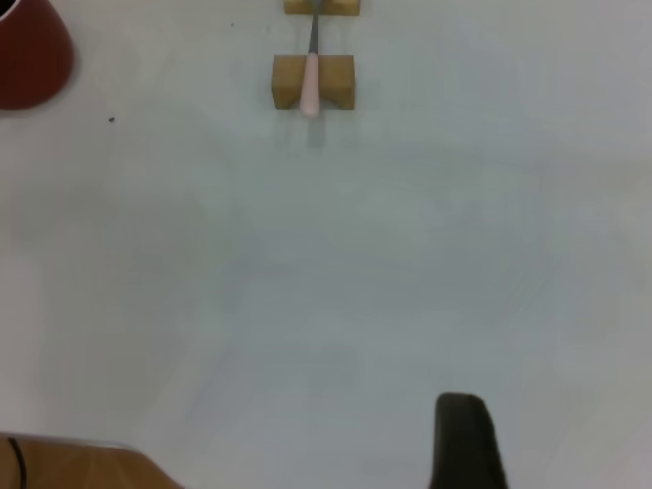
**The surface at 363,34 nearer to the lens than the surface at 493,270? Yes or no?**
no

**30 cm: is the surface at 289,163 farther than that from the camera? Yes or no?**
yes

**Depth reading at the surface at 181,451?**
46.6 cm

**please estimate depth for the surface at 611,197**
53.6 cm

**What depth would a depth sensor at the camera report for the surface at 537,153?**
55.5 cm

